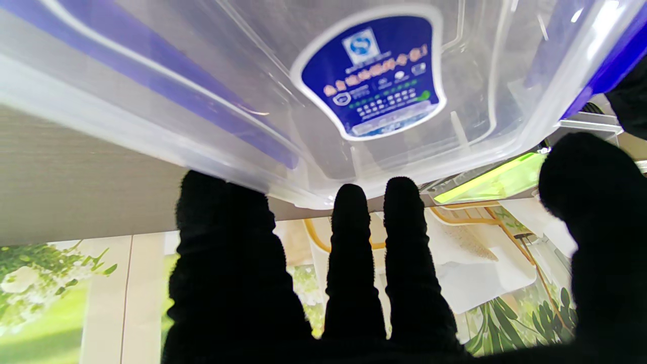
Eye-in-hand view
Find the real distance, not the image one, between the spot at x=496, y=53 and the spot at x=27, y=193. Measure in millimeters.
It comes to 364 mm.

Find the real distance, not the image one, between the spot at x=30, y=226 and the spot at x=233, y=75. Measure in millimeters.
It comes to 310 mm.

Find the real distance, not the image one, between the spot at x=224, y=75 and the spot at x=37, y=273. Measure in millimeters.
It comes to 379 mm.

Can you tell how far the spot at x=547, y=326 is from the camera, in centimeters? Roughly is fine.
It's 52 cm away.

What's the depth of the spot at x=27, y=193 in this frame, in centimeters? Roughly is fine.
I'd estimate 22 cm.

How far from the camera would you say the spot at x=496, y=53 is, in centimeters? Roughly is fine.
I'd estimate 17 cm.

